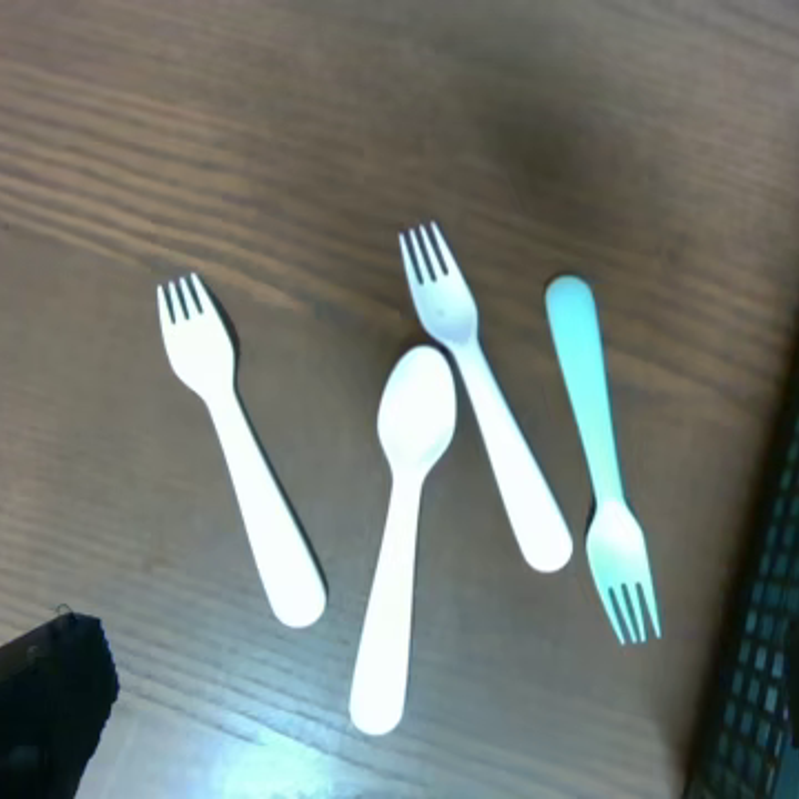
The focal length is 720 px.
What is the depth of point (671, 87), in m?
0.35
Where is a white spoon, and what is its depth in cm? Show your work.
Pixel: (418, 400)
Edges: (385, 733), (423, 346)
Size in pixels = sqrt((423 - 385)^2 + (733 - 346)^2) = 389 px
Physical size ≈ 16.2 cm
Depth = focal length * physical size / size in pixels = 720 * 16.2 / 389 = 30.0 cm
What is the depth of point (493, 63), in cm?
34.7
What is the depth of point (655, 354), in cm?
33.0
